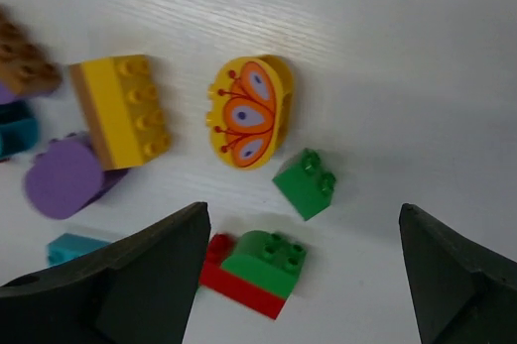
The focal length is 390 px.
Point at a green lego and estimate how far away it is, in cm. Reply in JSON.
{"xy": [264, 259], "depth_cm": 24.2}
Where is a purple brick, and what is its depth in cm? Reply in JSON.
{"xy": [65, 179], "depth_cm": 23.8}
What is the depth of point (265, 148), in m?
0.216
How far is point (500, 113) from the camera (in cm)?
22.4
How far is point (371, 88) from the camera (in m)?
0.229
